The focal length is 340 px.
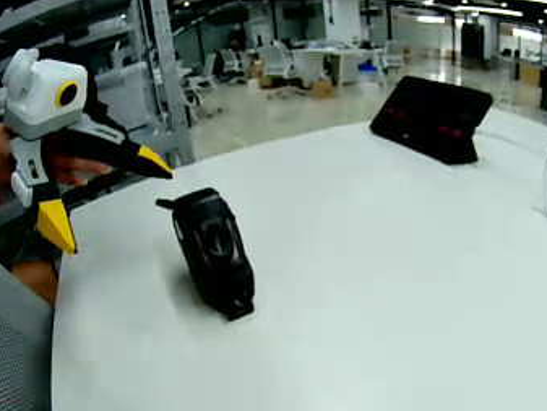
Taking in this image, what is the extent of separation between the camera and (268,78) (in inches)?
182.26

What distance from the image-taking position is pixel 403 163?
0.503 metres

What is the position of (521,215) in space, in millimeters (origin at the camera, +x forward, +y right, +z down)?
(348, 308, 1)

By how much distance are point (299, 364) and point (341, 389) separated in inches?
1.38

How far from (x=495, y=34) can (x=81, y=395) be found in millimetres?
6899

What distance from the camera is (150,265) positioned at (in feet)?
1.109

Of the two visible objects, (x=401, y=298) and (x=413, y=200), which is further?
(x=413, y=200)

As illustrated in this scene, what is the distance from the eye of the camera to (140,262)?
1.131ft

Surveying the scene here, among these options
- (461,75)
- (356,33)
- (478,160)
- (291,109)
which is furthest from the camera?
(356,33)

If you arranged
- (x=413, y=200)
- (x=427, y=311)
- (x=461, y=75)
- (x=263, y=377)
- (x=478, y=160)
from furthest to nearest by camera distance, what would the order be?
(x=461, y=75) → (x=478, y=160) → (x=413, y=200) → (x=427, y=311) → (x=263, y=377)

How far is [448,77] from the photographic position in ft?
14.092

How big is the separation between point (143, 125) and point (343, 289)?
1.104m

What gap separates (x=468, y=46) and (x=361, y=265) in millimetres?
6360

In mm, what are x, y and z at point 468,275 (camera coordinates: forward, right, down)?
(272, 177, 59)

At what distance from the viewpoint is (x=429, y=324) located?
0.232 m

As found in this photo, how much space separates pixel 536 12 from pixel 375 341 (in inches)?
258.85

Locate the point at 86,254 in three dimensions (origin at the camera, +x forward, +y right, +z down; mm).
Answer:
(375, -229, 53)

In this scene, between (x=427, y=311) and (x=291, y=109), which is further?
(x=291, y=109)

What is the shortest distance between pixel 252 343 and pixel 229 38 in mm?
6086

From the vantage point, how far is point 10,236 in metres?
1.144

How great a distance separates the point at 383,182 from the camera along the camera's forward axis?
446mm

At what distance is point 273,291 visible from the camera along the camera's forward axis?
0.286 metres

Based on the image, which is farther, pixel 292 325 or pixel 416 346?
pixel 292 325
